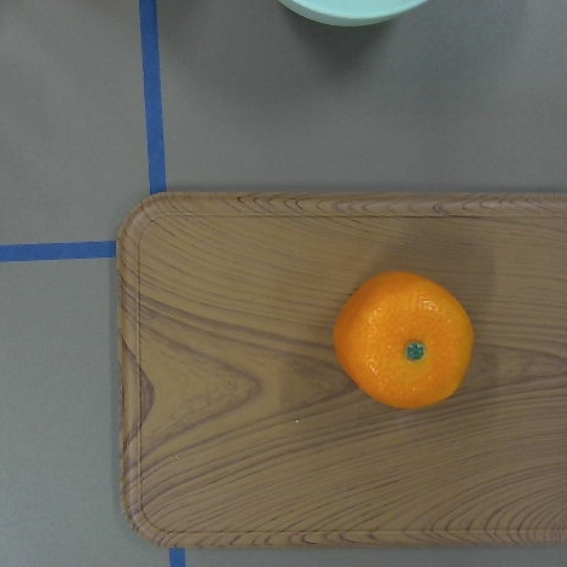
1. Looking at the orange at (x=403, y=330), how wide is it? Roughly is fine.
about 7 centimetres
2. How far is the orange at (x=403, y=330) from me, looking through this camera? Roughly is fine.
about 29 centimetres
